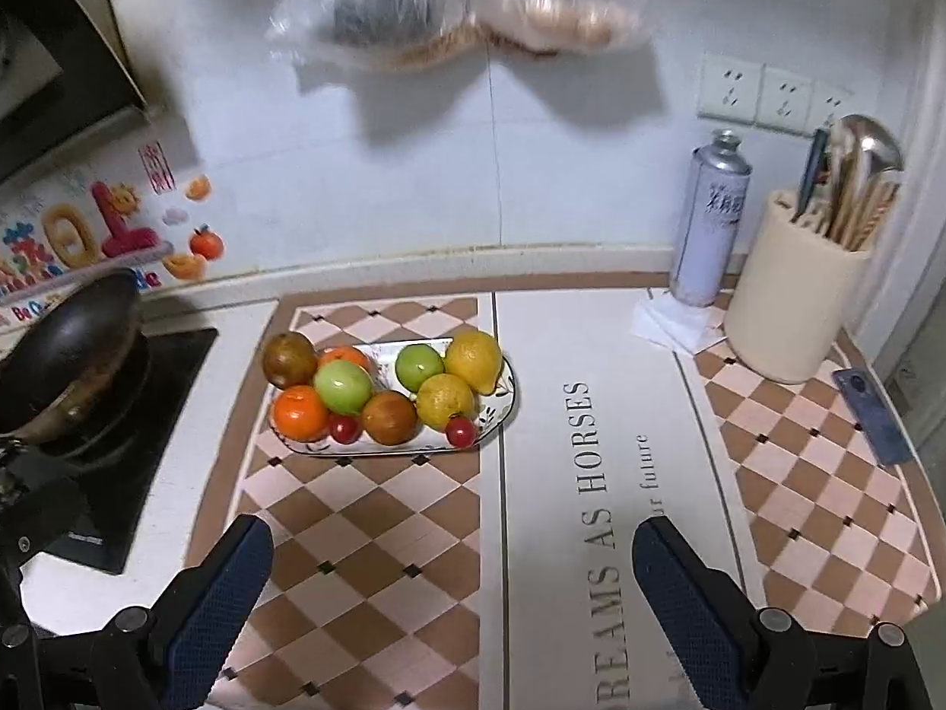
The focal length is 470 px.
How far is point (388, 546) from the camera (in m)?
0.421
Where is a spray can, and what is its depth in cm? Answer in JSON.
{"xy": [709, 223], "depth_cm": 49.5}
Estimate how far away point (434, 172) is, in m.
0.556
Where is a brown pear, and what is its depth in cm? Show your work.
Position in the image: (289, 358)
Opposite edges: (282, 332), (295, 386)
Apparent size = √((295 - 282)² + (386 - 332)²) = 56 px
Actual size ≈ 6.0 cm
Distance = focal length × actual size / apparent size = 470 × 6.0 / 56 = 50.4 cm
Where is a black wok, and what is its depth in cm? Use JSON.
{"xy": [67, 356], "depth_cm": 56.3}
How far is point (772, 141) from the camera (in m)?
0.462
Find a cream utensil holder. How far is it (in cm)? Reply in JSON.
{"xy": [797, 299], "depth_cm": 40.9}
